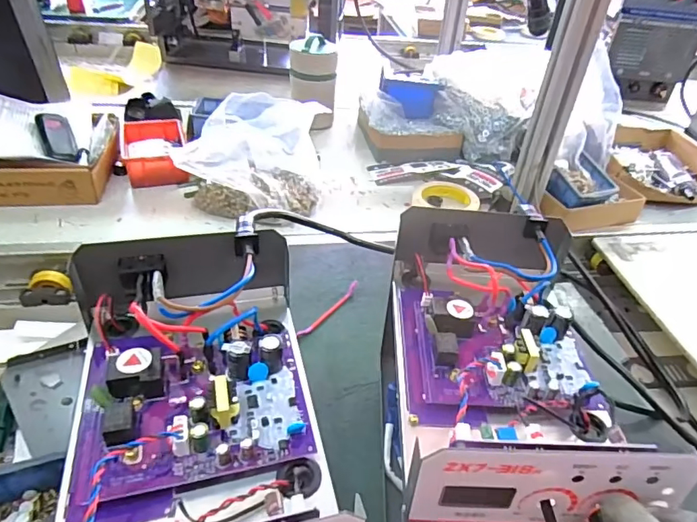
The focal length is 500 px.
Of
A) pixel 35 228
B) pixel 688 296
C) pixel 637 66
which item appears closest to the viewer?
pixel 35 228

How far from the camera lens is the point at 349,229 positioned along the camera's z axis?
29.34 inches

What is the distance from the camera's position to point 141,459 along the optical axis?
0.29m

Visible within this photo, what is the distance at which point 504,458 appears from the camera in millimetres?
252

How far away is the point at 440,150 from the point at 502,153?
115mm

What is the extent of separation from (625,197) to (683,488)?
2.275 feet

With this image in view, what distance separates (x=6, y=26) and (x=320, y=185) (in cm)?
55.0

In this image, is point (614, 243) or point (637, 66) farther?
point (637, 66)

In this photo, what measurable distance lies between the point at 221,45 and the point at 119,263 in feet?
4.06

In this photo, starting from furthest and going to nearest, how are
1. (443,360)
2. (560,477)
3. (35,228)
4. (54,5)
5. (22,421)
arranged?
(54,5), (35,228), (22,421), (443,360), (560,477)

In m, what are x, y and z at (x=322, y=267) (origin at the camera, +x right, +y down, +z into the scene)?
(-0.034, 0.009, 0.670)

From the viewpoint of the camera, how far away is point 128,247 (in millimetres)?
372

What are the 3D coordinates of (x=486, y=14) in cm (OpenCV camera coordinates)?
(54.5, -97.2, 193.9)

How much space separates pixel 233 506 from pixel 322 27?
1218 millimetres

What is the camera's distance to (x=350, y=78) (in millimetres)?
1286

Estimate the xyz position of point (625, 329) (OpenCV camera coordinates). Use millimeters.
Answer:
(374, 93, 658)

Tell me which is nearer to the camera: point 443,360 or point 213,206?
point 443,360

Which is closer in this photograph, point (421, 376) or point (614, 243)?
point (421, 376)

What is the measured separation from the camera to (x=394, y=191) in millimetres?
841

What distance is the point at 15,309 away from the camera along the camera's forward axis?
64.0 cm

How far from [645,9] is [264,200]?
1.12 m

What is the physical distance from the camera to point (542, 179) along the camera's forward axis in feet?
2.37

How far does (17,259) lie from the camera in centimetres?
67.3
